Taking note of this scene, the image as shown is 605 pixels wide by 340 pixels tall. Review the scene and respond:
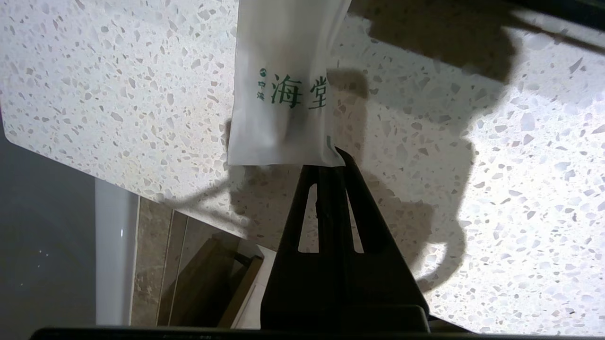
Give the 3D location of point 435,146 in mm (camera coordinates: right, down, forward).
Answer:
(58, -12, 135)

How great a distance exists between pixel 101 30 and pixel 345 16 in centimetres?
11.6

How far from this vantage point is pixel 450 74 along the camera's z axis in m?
0.123

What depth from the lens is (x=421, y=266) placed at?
0.161 m

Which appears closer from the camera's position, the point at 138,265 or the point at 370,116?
the point at 370,116

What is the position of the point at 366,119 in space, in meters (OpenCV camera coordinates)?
(0.028, -0.024, 0.137)

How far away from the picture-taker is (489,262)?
15.2 centimetres

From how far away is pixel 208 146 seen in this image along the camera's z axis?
0.160 meters

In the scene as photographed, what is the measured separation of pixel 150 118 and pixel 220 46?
0.056 metres

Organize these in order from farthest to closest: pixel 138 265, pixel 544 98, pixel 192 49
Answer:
1. pixel 138 265
2. pixel 192 49
3. pixel 544 98

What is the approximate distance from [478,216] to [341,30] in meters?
0.105

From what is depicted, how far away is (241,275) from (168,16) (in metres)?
1.316

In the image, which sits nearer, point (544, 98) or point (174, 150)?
point (544, 98)

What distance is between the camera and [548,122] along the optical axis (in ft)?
0.399

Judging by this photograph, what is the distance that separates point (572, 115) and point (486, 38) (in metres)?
0.046

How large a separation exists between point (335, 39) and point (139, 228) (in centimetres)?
55.5

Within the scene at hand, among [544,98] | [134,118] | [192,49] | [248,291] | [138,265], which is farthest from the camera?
[248,291]

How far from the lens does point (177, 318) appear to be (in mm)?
817

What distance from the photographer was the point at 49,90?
16.7 cm

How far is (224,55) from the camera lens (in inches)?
5.48

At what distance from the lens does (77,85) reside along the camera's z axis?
0.162 meters

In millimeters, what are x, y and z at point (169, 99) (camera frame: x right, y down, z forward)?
(-67, -38, 154)
